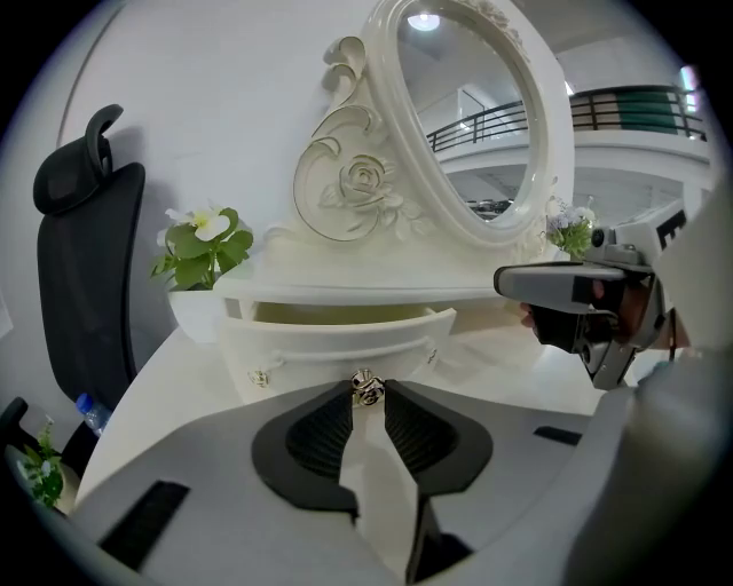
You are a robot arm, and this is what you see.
Input: Pick the farther one: the drawer or the point at (x=357, y=234). Write 'none' for anything that's not in the picture.
Output: The point at (x=357, y=234)
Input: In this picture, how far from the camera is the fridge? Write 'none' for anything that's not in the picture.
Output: none
